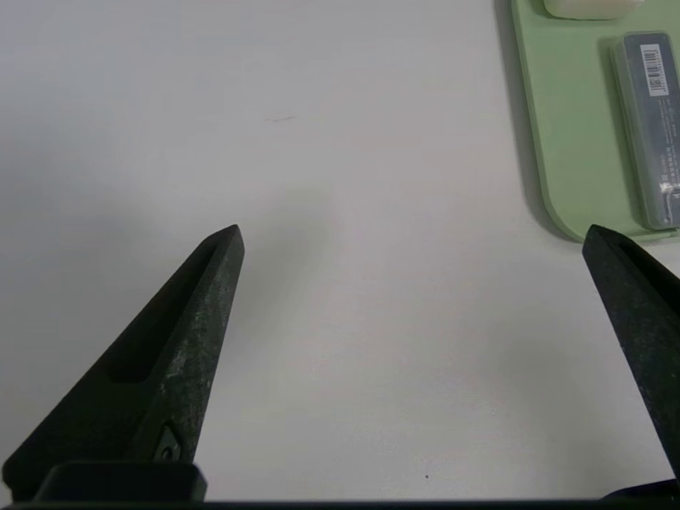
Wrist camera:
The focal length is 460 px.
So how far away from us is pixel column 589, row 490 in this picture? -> 254 mm
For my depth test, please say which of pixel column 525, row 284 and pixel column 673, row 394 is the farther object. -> Pixel column 525, row 284
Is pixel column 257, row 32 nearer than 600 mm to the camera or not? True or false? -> True
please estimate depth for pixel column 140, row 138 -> 265 mm
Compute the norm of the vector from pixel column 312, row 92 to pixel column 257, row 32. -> 49 mm
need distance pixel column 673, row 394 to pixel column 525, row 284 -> 192 mm
